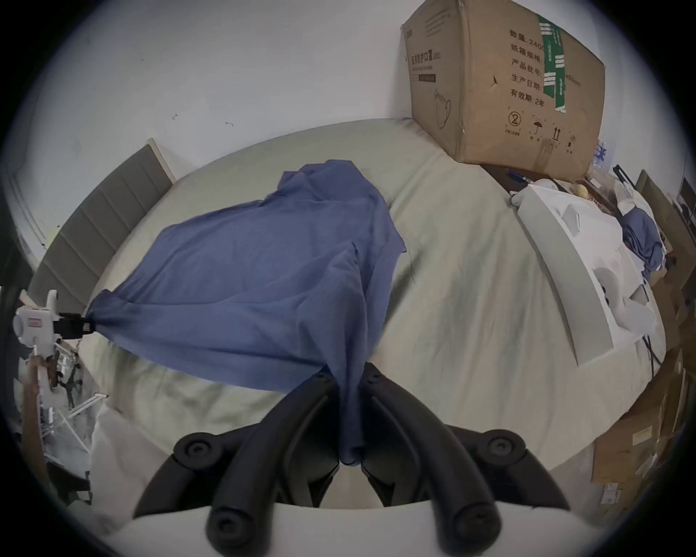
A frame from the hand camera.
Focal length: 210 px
Find the distance between the surface at (402, 364) and the surface at (452, 113). [meters]

0.575m.

What is the Euclidean distance between the surface at (469, 206) and the surface at (429, 203) (meters)?

0.072m.

Is the surface at (402, 364) more remote from the camera than the surface at (469, 206)? Write 1 for yes and 0 for no.

0

How far off is the surface at (429, 203) from whoever took this picture (meters)?

0.313m.

What is the depth value of the surface at (480, 391) (meters)?

0.148m.

how far is it the surface at (458, 157) to the surface at (355, 418)
[meters]

0.571m.

